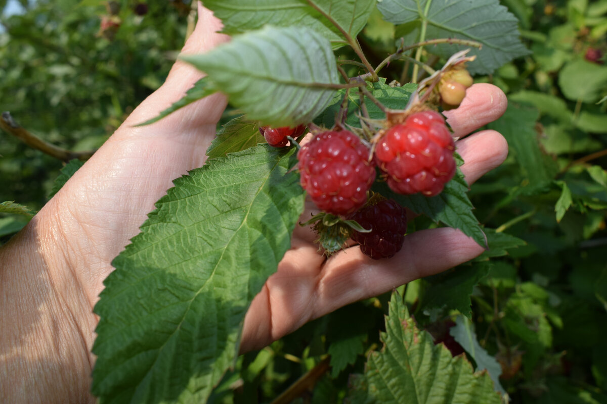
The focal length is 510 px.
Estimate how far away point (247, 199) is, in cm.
16.1
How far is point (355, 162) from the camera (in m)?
0.130
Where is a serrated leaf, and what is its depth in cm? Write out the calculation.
Position in the image: (274, 73)
Opposite edges: (183, 58), (339, 82)
Size in pixels = √((339 − 183)² + (82 − 58)²) = 158 px
Physical size ≈ 3.5 cm
Distance from the camera = focal length × physical size ÷ size in pixels = 510 × 3.5 ÷ 158 = 11.3 cm
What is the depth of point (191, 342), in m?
0.142
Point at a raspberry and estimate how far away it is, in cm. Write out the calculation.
Position in the image: (418, 154)
Opposite edges: (405, 194), (430, 111)
Size in pixels = √((430 − 405)² + (194 − 111)²) = 87 px
Physical size ≈ 2.2 cm
Distance from the camera = focal length × physical size ÷ size in pixels = 510 × 2.2 ÷ 87 = 12.9 cm
